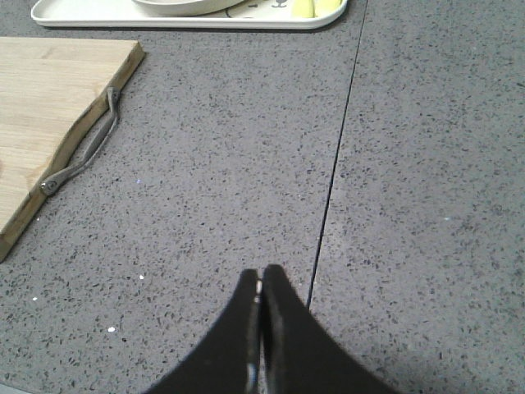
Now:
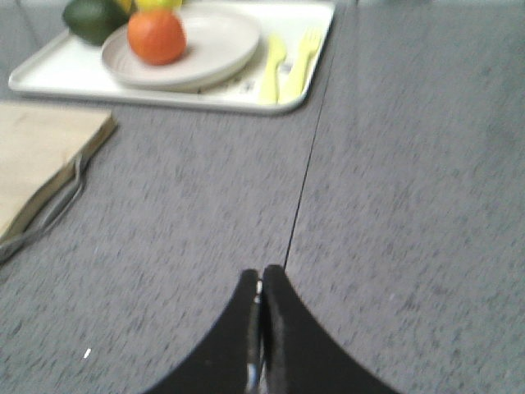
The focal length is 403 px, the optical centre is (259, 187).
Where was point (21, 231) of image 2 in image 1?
[63, 166]
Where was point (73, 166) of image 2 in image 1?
[106, 98]
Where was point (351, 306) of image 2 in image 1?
[403, 228]
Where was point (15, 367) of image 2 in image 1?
[74, 292]
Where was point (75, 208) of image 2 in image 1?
[112, 140]
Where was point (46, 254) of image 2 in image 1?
[90, 186]
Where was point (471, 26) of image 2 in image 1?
out of view
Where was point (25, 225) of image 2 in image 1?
[66, 160]
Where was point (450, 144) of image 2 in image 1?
[512, 52]
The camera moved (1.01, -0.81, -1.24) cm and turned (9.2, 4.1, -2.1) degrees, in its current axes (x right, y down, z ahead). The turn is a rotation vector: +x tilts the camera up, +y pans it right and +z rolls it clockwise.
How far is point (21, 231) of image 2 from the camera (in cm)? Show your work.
Same point in image 1: (63, 166)
Lens distortion: small
Without the rotation = (63, 166) rotated by (-9.2, -4.1, 2.1) degrees = (25, 223)
Parallax in y = 223 − 231 = -8 px, too small to triangulate
Estimated depth ≈ 33.1 cm
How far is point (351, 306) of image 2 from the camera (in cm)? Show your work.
Same point in image 1: (403, 228)
Lens distortion: small
Without the rotation = (403, 228) rotated by (-9.2, -4.1, 2.1) degrees = (372, 298)
Parallax in x = 372 − 351 = 21 px
Pixels from centre = 372 − 259 = 113 px
Depth = (focal length × move right − pixels from centre × move ahead) ÷ parallax = (403 × 1.01 − 113 × (-1.24)) ÷ 21 = (407.03 − (-140.12)) ÷ 21 = 547.15 ÷ 21 = 26.1 cm
